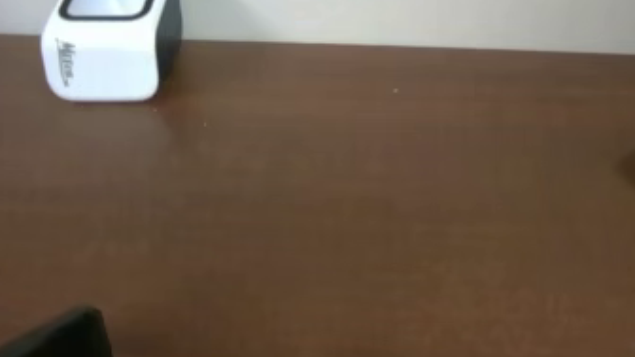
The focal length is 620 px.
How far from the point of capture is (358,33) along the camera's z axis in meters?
0.618

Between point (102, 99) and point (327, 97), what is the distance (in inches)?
7.29

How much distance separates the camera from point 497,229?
0.377m

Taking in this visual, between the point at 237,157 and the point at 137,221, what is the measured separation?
8.8 centimetres

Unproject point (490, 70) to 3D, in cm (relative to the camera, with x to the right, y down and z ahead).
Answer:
(16.5, -10.2, 56.3)

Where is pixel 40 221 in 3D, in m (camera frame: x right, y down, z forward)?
(-0.169, 0.025, 0.412)

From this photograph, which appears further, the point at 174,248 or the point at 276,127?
the point at 276,127

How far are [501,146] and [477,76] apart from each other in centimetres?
12.4

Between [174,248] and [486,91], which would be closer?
[174,248]

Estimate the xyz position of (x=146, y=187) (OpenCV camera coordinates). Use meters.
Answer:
(-0.113, 0.005, 0.437)

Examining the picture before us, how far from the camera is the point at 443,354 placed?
1.001ft

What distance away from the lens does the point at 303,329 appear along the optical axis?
0.325 meters

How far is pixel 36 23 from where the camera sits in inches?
26.22

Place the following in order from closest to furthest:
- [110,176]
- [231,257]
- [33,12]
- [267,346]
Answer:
1. [267,346]
2. [231,257]
3. [110,176]
4. [33,12]

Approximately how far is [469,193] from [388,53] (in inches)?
9.41

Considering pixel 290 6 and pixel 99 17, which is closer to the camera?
pixel 99 17

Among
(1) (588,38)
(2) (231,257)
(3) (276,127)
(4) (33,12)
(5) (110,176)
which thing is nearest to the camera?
(2) (231,257)

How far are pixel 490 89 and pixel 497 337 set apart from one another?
282mm

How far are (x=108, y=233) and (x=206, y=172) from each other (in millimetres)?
78

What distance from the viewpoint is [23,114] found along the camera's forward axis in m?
0.532

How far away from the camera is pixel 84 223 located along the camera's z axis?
40.8 centimetres

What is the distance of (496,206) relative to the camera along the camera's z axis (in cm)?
39.7

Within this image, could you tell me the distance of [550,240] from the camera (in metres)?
0.366
